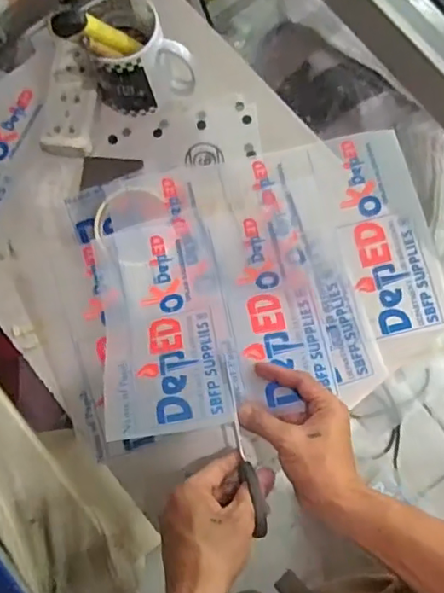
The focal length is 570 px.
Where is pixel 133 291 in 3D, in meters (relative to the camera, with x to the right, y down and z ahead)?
(-0.093, -0.003, 0.613)

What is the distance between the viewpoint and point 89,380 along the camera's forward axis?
24.00 inches

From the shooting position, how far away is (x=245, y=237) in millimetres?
624

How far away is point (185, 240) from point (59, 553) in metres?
0.35

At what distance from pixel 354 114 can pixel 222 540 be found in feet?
3.14

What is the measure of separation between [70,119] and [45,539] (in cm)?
45.3

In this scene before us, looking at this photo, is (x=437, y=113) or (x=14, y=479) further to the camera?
(x=437, y=113)

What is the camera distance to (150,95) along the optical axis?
0.65 metres

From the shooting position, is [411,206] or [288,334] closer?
[288,334]

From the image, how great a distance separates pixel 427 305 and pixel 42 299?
1.357 feet

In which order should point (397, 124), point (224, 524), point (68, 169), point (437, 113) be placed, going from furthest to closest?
point (397, 124) > point (437, 113) > point (68, 169) > point (224, 524)

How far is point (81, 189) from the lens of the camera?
66.0cm

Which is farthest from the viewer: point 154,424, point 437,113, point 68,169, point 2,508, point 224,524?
point 437,113

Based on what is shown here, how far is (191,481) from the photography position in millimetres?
463

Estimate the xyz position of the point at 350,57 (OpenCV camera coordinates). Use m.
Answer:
(0.249, -0.453, 1.148)

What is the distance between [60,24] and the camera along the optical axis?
1.901 ft

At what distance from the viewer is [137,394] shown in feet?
1.73

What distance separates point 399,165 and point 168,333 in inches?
12.31

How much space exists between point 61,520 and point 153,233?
0.32 m

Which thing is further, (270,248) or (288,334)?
(270,248)

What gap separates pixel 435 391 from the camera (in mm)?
1286

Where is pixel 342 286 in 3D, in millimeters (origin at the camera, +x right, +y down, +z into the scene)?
(128, -9, 608)

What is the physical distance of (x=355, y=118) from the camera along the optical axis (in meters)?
1.17
